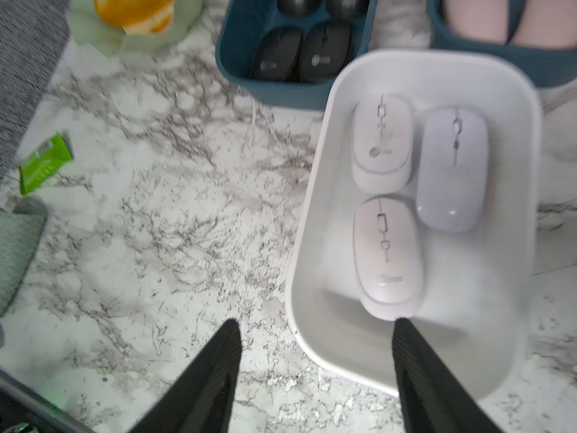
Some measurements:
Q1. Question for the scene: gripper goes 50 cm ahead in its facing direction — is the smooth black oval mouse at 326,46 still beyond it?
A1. no

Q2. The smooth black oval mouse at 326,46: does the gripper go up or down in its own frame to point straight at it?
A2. In the end effector's frame, pointing straight at the smooth black oval mouse at 326,46 requires the gripper to move up.

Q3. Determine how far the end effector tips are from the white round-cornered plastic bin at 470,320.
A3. Around 8 in to the white round-cornered plastic bin at 470,320.

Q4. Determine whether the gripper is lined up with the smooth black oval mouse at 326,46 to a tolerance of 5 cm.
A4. no

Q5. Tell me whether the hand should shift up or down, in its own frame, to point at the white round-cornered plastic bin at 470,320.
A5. To aim directly at the white round-cornered plastic bin at 470,320, the end effector must shift, in its own frame, down.

